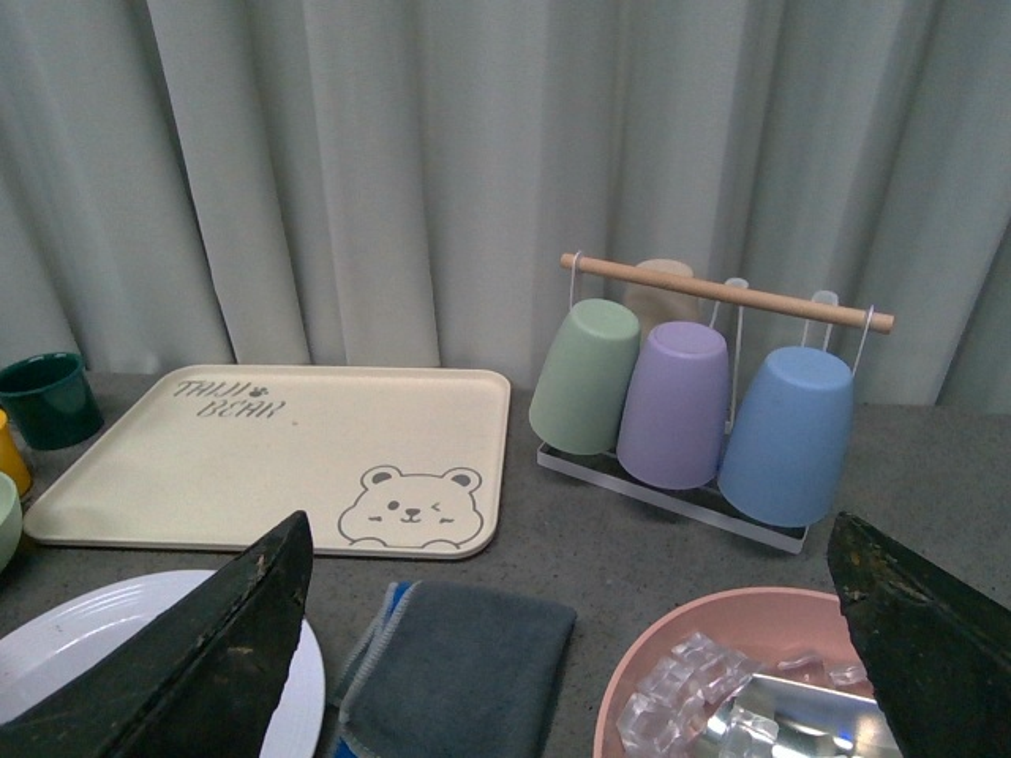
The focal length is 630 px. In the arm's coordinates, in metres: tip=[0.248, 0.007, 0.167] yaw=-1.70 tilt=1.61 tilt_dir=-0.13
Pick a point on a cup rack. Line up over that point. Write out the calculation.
Cup rack: at (743, 296)
Spot straight below the gripper: below the picture
Gap right in the picture ≈ 0.168 m
Gap up in the picture ≈ 0.375 m
Picture right, in the arm's axes = (cos(yaw), sin(yaw)) = (cos(-1.70), sin(-1.70)) = (-0.129, -0.992)
Picture up, in the arm's axes = (-sin(yaw), cos(yaw)) = (0.992, -0.129)
Move = gap right * picture right + gap up * picture up = 0.168 * (-0.129, -0.992) + 0.375 * (0.992, -0.129) = (0.350, -0.215) m
New position = tip + move = (0.248, 0.007) + (0.350, -0.215) = (0.598, -0.208) m
Distance to move = sqrt(0.350^2 + (-0.215)^2) = 0.411 m
Lined up before the move (within 0.02 m)? 0.411 >= 0.02, so no
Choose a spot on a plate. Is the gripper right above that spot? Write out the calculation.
Plate: at (95, 621)
Spot straight below the gripper: below the picture
Gap right in the picture ≈ -0.280 m
Gap up in the picture ≈ 0.207 m
Picture right, in the arm's axes = (cos(yaw), sin(yaw)) = (cos(-1.70), sin(-1.70)) = (-0.129, -0.992)
Picture up, in the arm's axes = (-sin(yaw), cos(yaw)) = (0.992, -0.129)
Move = gap right * picture right + gap up * picture up = -0.280 * (-0.129, -0.992) + 0.207 * (0.992, -0.129) = (0.241, 0.251) m
New position = tip + move = (0.248, 0.007) + (0.241, 0.251) = (0.489, 0.258) m
Distance to move = sqrt(0.241^2 + 0.251^2) = 0.348 m
Lined up (within 0.02 m)? 0.348 >= 0.02, so no
